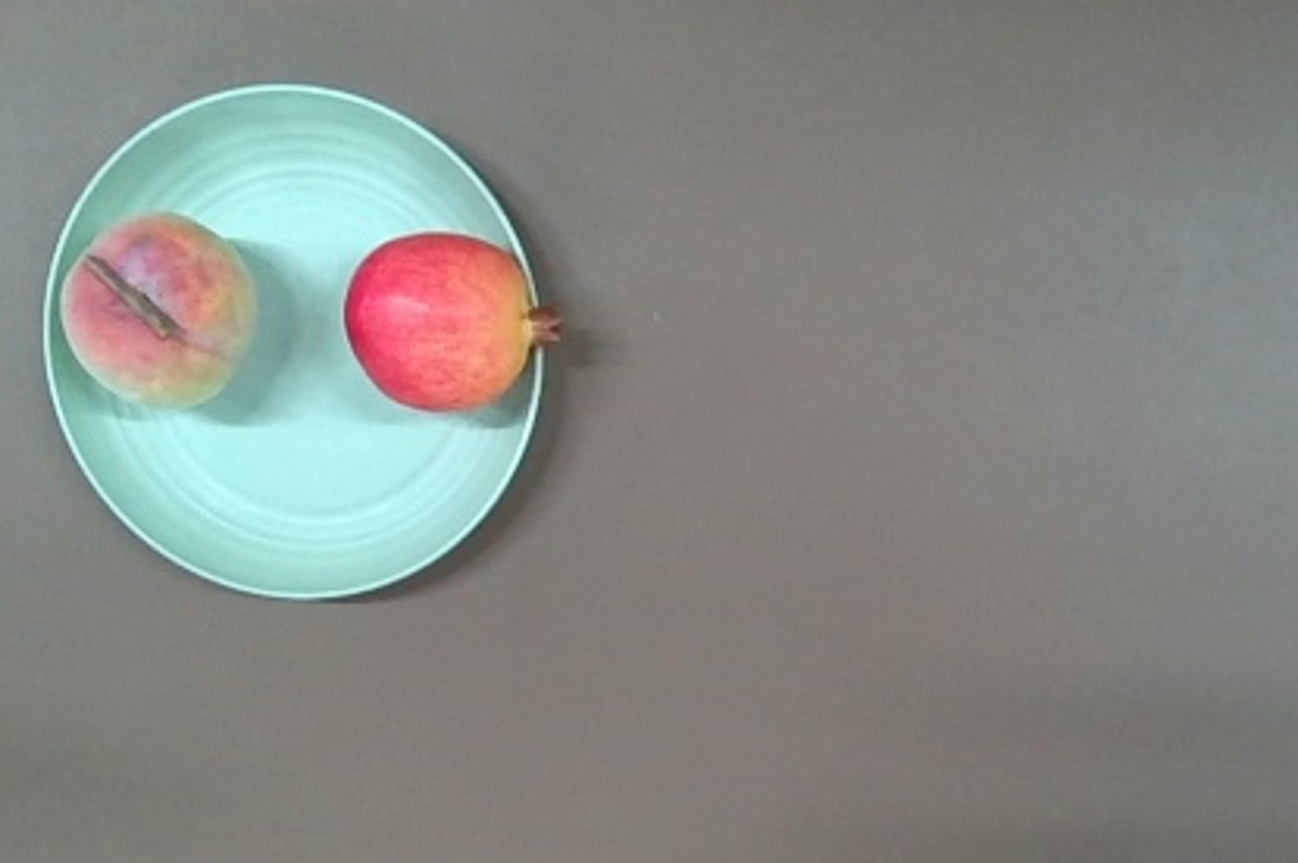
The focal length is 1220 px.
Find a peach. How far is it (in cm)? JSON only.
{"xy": [157, 298], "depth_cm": 50.5}
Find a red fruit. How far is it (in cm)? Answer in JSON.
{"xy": [442, 323], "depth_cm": 48.9}
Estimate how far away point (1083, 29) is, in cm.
53.4
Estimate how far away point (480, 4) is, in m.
0.539
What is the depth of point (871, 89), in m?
0.541
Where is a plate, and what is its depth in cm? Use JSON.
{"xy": [295, 486], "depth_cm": 57.3}
